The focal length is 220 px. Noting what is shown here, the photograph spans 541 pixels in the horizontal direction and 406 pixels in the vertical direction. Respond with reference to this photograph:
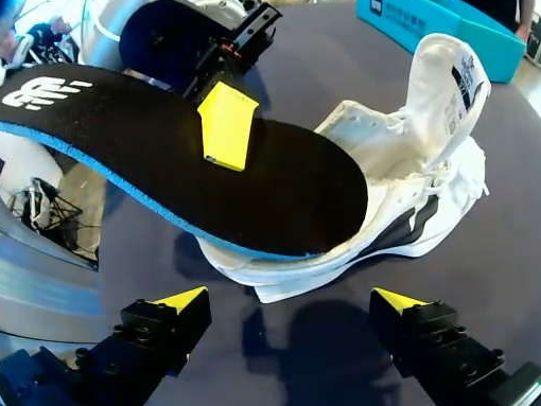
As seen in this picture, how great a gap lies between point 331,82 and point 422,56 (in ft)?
0.786

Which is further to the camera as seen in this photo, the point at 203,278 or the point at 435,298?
the point at 203,278

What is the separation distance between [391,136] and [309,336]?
0.596ft

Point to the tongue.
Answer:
(455,68)

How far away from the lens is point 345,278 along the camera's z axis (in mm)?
190

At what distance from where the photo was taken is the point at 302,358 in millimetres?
166

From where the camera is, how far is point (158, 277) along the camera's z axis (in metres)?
0.233

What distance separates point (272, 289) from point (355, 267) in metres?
0.081

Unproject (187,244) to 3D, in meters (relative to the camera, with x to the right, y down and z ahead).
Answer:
(-0.097, 0.047, 0.242)

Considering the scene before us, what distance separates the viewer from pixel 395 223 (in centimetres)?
13.2

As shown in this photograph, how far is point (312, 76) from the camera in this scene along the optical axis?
0.324 m

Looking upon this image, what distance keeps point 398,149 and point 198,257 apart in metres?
0.218

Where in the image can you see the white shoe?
[414,153]

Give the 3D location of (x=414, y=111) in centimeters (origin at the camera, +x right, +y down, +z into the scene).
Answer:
(9.7, -6.5, 12.2)

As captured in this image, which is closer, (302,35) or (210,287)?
(210,287)

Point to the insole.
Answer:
(181, 153)

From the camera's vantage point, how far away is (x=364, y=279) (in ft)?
0.608

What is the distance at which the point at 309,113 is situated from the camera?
0.937 feet

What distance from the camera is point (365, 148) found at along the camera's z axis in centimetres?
14.6

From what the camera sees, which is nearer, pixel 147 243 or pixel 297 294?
pixel 297 294
